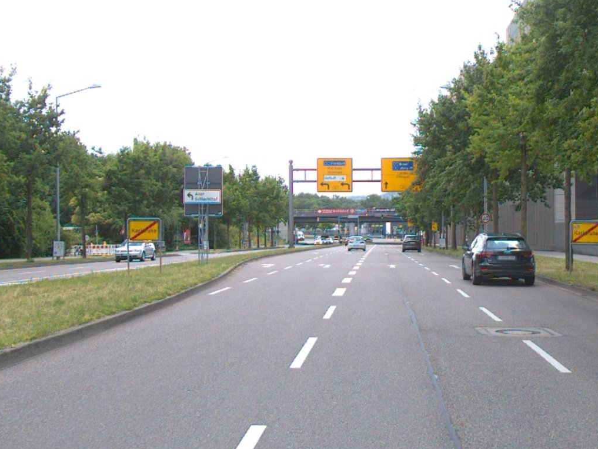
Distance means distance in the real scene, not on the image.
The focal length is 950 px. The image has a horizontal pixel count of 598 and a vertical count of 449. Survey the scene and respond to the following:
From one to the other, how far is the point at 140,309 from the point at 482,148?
31263mm

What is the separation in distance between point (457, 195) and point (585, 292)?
163ft

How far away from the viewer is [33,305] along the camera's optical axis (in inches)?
646

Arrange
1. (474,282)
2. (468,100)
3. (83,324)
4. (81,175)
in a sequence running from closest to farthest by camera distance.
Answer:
(83,324)
(474,282)
(468,100)
(81,175)

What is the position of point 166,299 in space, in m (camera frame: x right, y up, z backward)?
(-2.53, -1.37, -18.68)

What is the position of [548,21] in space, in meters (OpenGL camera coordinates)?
(6.08, 4.72, -22.73)

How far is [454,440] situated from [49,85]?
51878mm

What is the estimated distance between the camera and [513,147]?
42.7 metres

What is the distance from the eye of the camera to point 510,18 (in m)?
22.6

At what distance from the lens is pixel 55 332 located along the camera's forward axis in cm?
1238

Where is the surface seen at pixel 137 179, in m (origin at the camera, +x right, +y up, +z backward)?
(-12.30, 3.26, -74.43)

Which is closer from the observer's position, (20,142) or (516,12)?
(516,12)

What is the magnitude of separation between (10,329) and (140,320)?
373 centimetres

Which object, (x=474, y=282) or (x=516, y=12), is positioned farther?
(x=474, y=282)

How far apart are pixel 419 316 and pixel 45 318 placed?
20.5ft

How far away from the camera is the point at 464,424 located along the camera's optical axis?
287 inches

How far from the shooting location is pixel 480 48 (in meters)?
51.0

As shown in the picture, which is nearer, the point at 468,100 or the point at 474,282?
the point at 474,282

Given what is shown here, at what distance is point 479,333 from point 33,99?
4451 centimetres

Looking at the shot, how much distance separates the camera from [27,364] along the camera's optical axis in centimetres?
1070

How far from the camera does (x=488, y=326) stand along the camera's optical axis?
48.1ft

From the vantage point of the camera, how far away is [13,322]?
1299 centimetres

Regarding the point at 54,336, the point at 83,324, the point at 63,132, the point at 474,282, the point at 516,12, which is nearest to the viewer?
the point at 54,336
